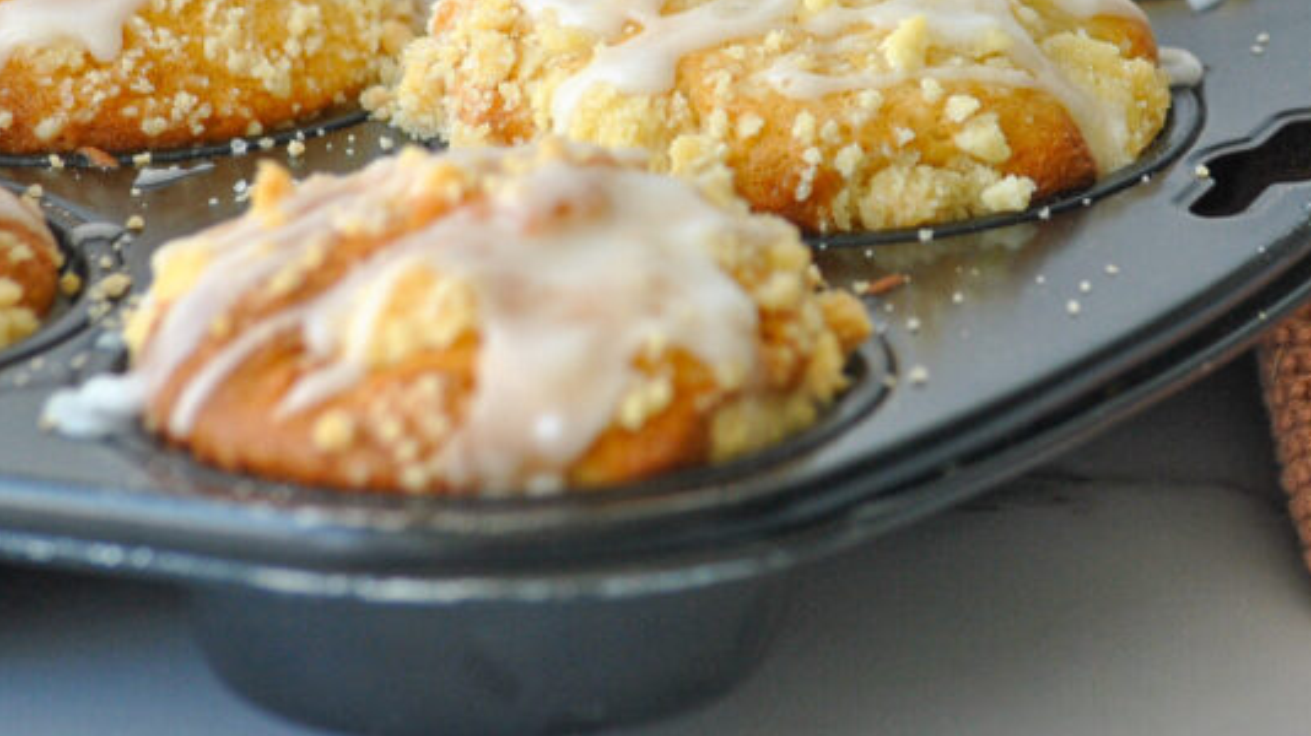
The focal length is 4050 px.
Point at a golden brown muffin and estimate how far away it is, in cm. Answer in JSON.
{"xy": [801, 57], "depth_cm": 40.2}
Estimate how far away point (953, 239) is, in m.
0.394
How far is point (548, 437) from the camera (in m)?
0.343
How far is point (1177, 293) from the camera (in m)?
0.378
